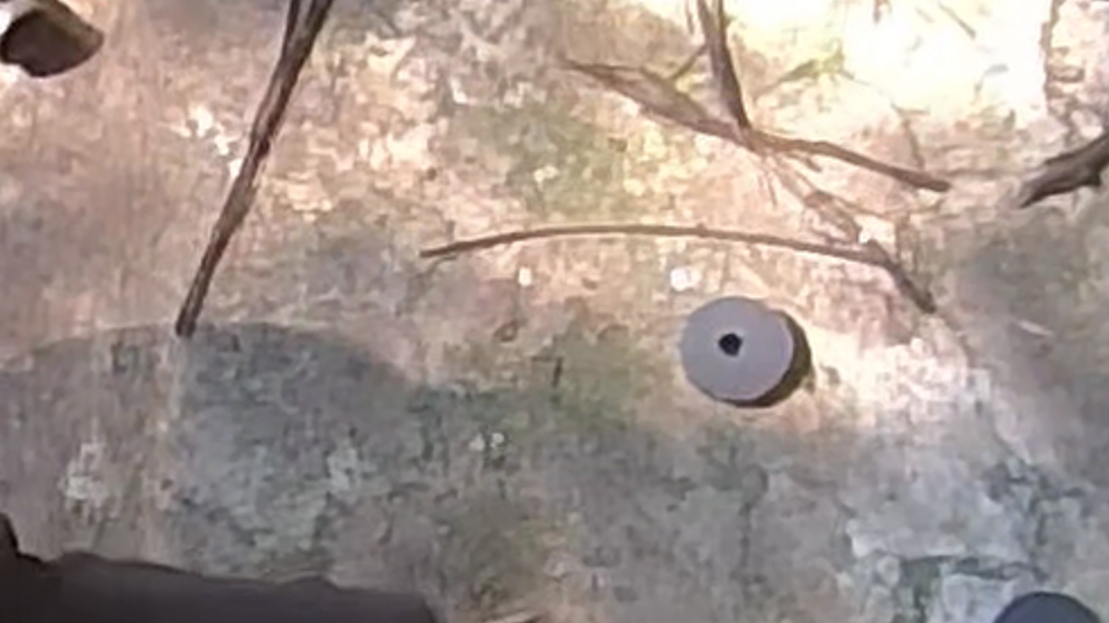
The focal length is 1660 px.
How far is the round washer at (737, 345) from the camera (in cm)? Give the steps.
Opposite edges: (677, 351), (797, 351)
Real size ≈ 3.4 cm
Size in the image = 797 − 677 = 120 px
Depth = focal length × real size / size in the image = 1660 × 3.4 / 120 = 47.0 cm
